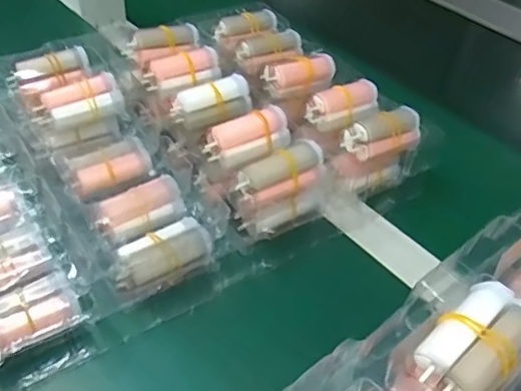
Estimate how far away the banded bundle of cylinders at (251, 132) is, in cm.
43.1
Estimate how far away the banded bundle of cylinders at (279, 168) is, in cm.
40.8
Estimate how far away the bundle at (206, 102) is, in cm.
45.7
